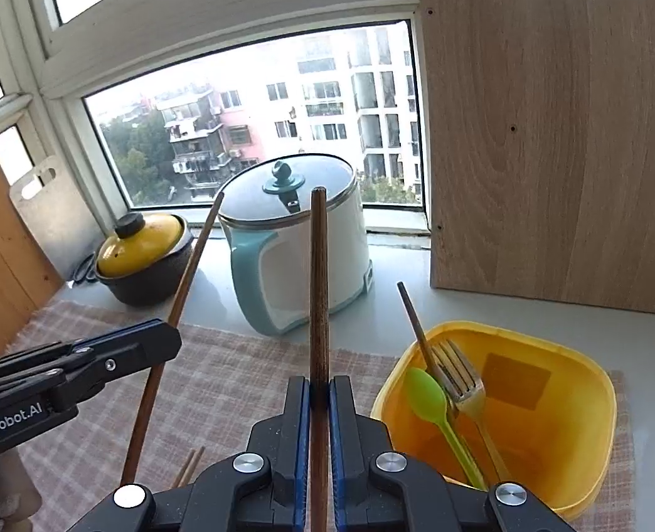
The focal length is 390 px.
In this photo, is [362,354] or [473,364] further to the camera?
[362,354]

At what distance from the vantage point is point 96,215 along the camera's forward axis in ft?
2.37

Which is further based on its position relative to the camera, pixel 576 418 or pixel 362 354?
pixel 362 354

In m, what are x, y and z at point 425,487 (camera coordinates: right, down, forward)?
(0.020, 0.044, 0.066)

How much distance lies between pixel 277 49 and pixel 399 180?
0.27 metres

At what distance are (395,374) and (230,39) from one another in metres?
0.47

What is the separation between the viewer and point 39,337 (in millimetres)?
532

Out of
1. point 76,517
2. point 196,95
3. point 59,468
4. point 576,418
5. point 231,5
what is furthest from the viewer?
point 196,95

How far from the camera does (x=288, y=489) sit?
6.9 centimetres

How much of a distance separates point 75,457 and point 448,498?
1.537 feet

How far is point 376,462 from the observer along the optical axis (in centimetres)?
7.4

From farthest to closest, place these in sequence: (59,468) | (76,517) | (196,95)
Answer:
(196,95), (59,468), (76,517)

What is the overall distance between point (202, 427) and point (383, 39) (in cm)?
51.3

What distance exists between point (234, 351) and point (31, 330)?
1.461 ft

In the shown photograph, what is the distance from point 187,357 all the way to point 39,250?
0.44 meters

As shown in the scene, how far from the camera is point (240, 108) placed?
570 millimetres

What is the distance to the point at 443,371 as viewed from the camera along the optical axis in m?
0.24

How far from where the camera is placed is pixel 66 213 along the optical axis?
25.50 inches

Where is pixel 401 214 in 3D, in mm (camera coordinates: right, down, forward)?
(115, -80, 587)

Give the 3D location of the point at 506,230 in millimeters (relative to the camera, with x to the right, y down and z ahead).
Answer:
(204, -42, 406)

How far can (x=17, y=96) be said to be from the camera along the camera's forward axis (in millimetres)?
520

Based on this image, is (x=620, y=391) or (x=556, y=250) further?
(x=556, y=250)

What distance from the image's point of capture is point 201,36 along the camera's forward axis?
429 millimetres
